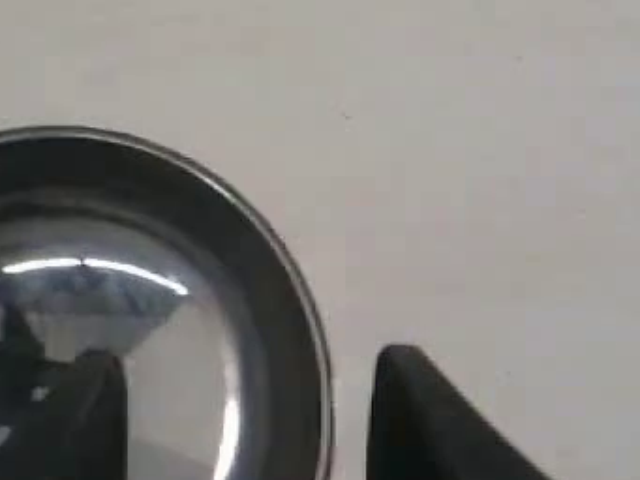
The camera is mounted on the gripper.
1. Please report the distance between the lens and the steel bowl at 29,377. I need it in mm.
About 264mm
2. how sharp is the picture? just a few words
a bit soft and blurry
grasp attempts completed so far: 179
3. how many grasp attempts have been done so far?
179 grasp attempts have been completed so far.
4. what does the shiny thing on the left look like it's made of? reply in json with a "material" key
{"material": "metal"}
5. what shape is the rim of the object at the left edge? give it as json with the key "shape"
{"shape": "round"}
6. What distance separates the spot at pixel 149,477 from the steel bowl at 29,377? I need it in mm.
About 45mm
